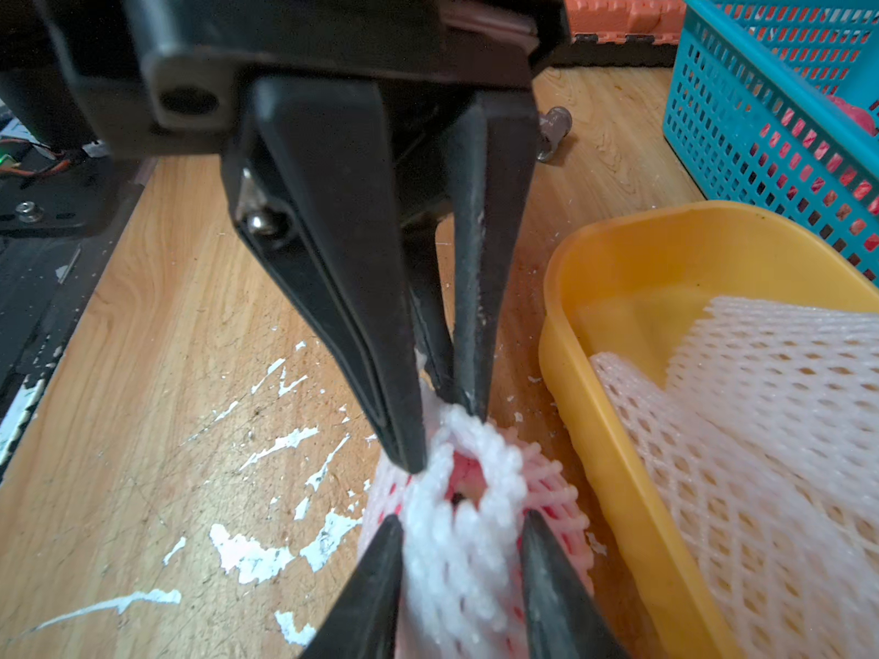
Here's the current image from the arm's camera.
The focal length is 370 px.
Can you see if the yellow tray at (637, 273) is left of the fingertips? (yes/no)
No

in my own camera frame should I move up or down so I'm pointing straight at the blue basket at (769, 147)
up

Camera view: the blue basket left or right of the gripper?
right

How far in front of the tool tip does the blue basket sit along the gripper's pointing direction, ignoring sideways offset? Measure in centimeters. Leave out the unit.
20.1

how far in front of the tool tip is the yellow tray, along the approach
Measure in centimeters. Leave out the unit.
15.6

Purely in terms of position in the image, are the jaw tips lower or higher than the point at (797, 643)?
Higher

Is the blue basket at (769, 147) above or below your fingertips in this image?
Above

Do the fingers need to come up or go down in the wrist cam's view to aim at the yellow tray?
up

